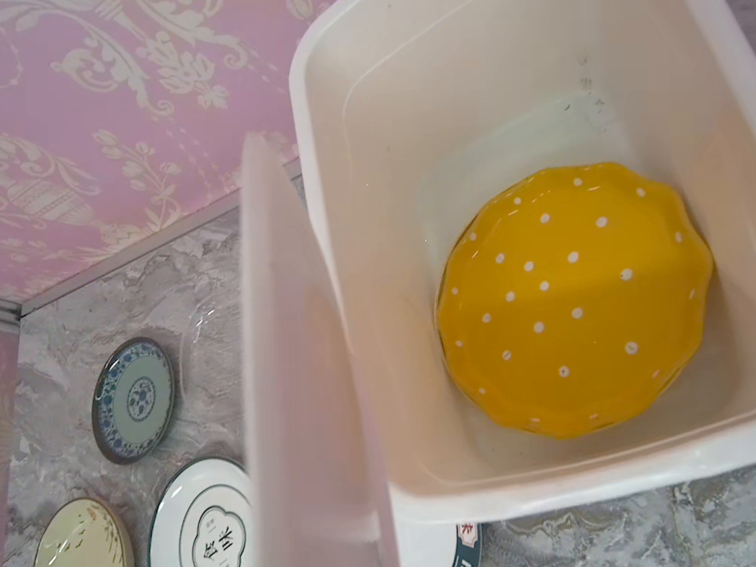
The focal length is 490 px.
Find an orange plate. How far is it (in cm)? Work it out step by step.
Position in the image: (569, 304)
Edges: (548, 436), (598, 163)
Size in the image = √((598 - 548)² + (436 - 163)²) = 278 px
True size ≈ 19.4 cm
Depth = focal length · true size / size in the image = 490 · 19.4 / 278 = 34.2 cm
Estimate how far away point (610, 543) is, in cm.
36.0
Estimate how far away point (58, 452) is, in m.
0.69
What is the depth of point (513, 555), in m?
0.39
